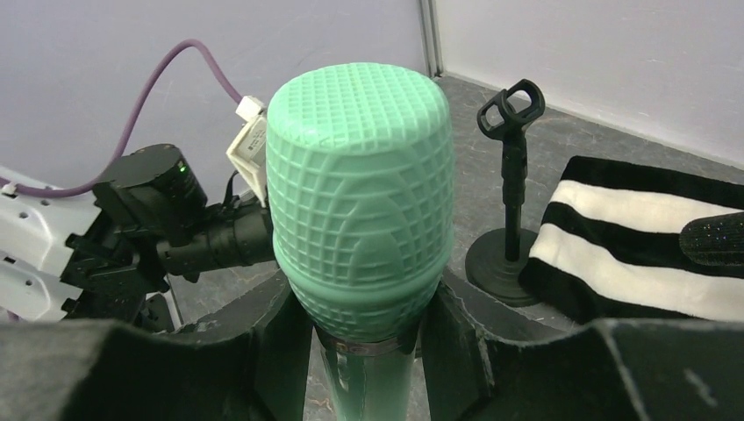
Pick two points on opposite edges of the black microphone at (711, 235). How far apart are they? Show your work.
Real span ≈ 3.7 cm
Opposite edges: (711, 217), (711, 265)
Span in pixels = 265 - 217 = 48 px
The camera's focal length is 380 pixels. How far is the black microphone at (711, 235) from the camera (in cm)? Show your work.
Distance = focal length * real span / span in pixels = 380 * 3.7 / 48 = 29.3 cm
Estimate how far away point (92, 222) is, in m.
0.326
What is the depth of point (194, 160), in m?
0.716
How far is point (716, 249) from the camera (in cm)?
27.5
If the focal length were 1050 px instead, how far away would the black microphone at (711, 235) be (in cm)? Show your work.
Distance = focal length * real span / span in pixels = 1050 * 3.7 / 48 = 80.9 cm
